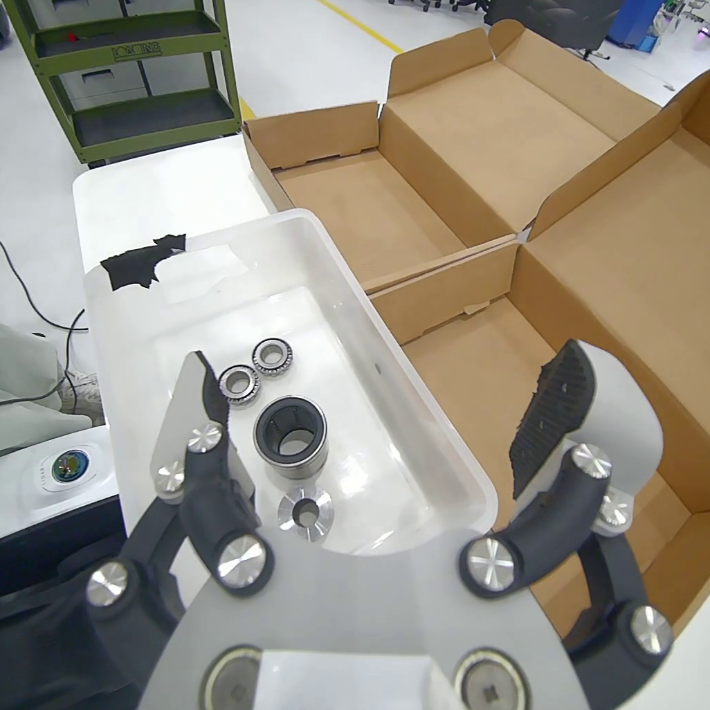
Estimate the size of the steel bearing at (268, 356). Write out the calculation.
Real size ≈ 3.7 cm
Edges: (252, 356), (292, 356)
Size in pixels = 292 − 252 = 40 px
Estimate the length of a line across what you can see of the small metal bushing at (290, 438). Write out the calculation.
Real size ≈ 5.1 cm
Edges: (254, 438), (326, 438)
Size in pixels = 326 − 254 = 72 px
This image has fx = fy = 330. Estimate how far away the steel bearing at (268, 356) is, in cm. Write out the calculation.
Distance = focal length × real size / size in pixels = 330 × 3.7 / 40 = 30.5 cm
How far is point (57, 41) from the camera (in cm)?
101.4
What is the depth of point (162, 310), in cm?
31.6
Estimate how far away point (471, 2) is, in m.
3.172
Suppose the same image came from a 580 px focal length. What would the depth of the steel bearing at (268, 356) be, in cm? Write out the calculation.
Distance = focal length × real size / size in pixels = 580 × 3.7 / 40 = 53.6 cm
